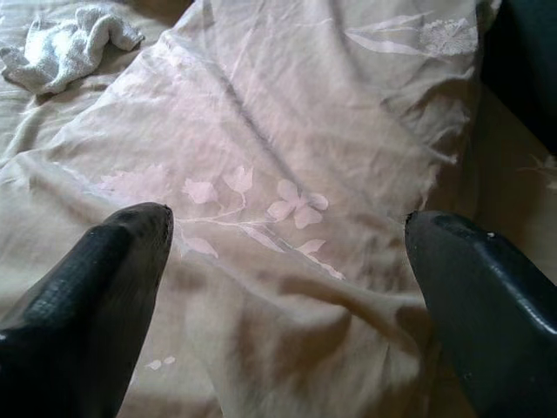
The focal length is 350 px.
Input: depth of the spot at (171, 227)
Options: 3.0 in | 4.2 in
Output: 4.2 in
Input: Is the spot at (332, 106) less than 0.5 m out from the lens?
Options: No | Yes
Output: Yes
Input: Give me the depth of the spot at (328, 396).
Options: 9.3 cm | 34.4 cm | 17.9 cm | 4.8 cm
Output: 17.9 cm
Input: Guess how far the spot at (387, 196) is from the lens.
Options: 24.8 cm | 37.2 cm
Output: 24.8 cm
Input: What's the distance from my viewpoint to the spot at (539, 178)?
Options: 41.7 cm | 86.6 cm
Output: 41.7 cm
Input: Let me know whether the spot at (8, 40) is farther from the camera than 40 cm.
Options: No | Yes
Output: Yes
